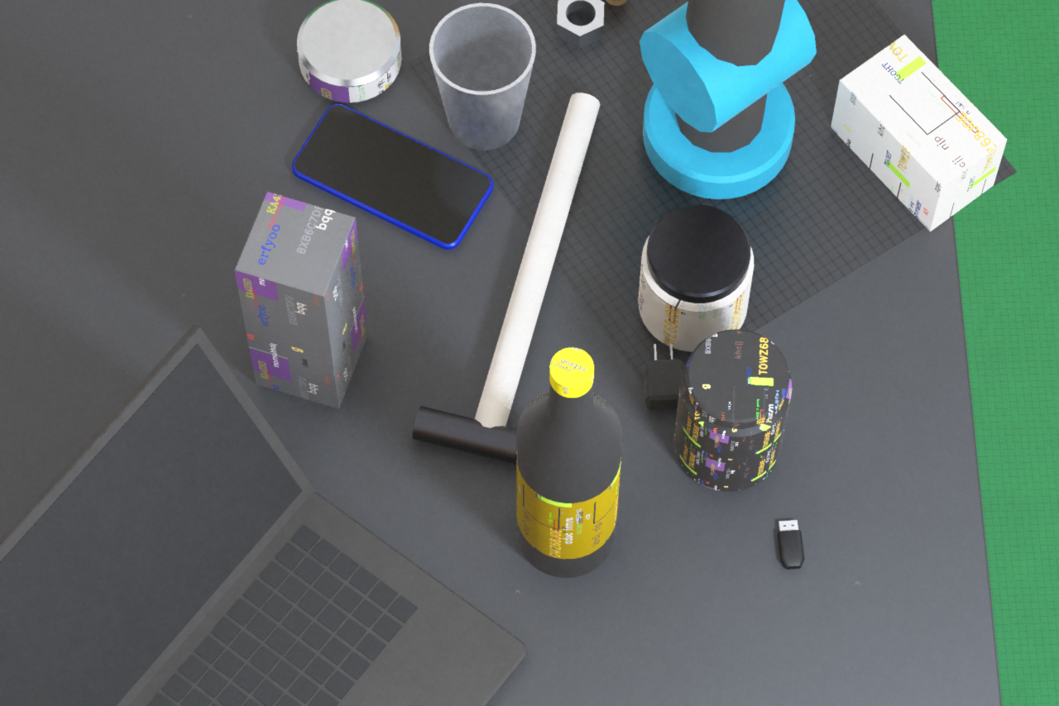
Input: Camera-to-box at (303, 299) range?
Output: Estimated at 2.21 metres.
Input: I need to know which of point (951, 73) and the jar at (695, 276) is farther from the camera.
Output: Point (951, 73).
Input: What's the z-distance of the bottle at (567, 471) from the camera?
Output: About 2.14 metres from the camera.
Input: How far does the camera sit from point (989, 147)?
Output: Close to 2.39 metres.
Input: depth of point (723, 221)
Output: The depth is 2.33 metres.
